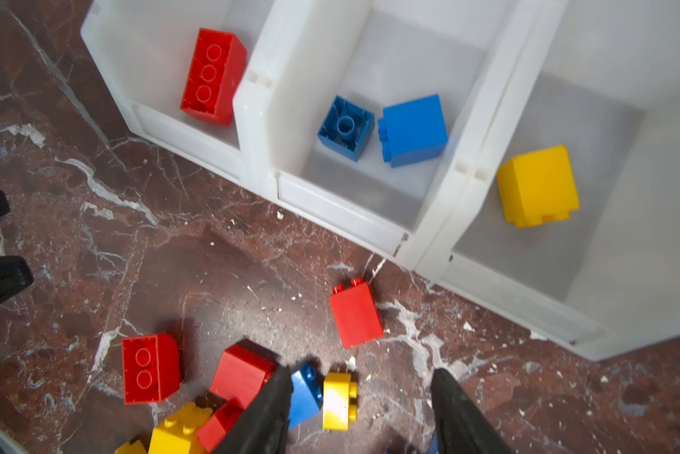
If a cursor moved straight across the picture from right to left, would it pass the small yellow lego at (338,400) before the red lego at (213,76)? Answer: yes
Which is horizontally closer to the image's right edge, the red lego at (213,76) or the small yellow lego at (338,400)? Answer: the small yellow lego
